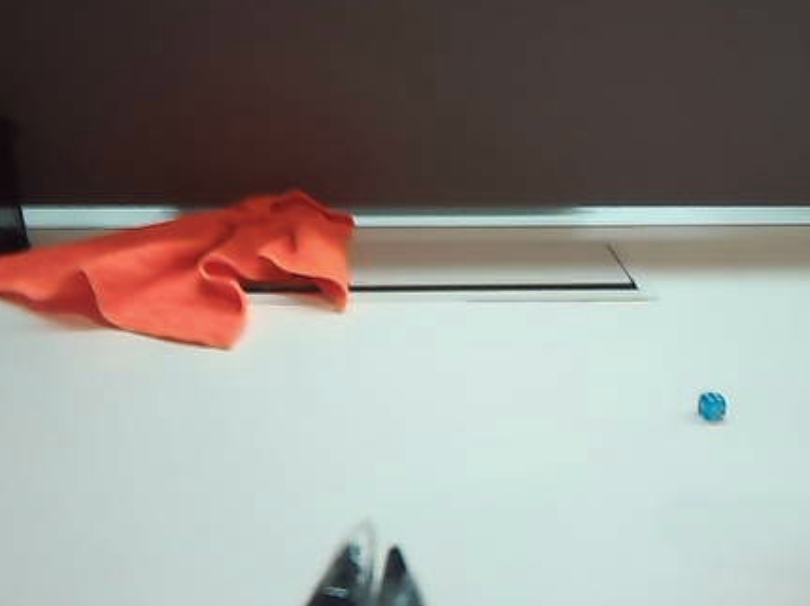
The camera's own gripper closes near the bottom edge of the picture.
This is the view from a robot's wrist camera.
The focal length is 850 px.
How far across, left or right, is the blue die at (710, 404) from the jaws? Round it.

right by 15 centimetres

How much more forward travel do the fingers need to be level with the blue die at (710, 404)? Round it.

approximately 30 centimetres

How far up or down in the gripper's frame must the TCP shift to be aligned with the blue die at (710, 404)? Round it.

down by 23 centimetres

